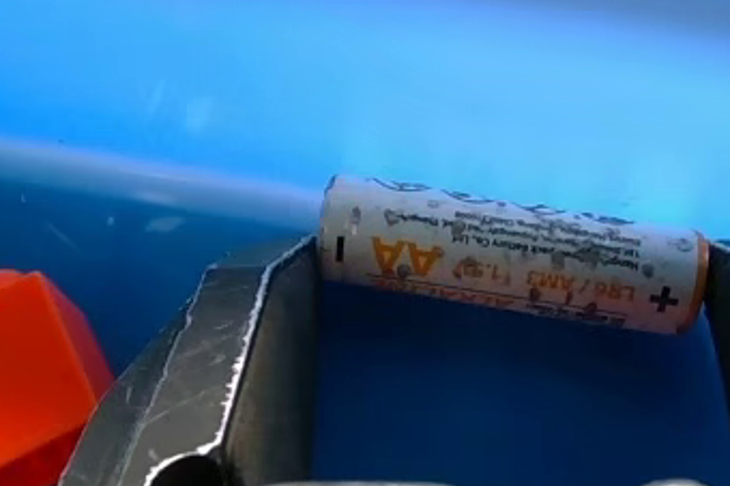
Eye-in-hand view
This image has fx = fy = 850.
Tell me the width of the AA battery in the real world. In metres, please. -> about 0.012 metres
how long is the thing, the AA battery
In metres, please. -> about 0.046 metres
Depth reading at the AA battery? In metres, please. -> about 0.100 metres
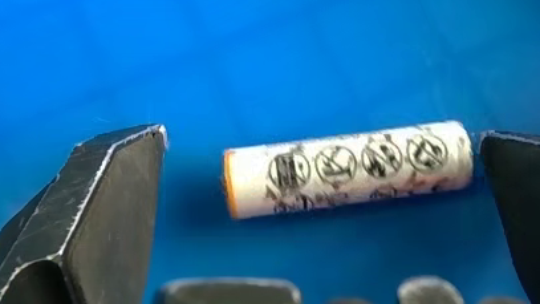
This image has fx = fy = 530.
Tell me the width of the battery in the real world. In metres, please. -> about 0.014 metres
how long is the thing, the battery
In metres, please. -> about 0.049 metres
Depth reading at the battery? In metres, please. -> about 0.101 metres
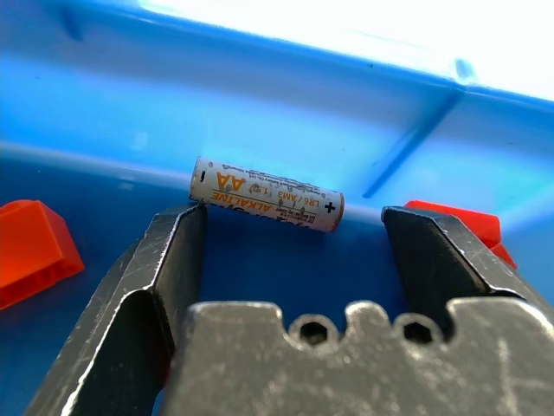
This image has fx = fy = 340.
Tell me the width of the grey AA battery in the real world. In metres, please. -> about 0.012 metres
how long is the thing, the grey AA battery
In metres, please. -> about 0.046 metres
Depth reading at the grey AA battery? In metres, please. -> about 0.100 metres
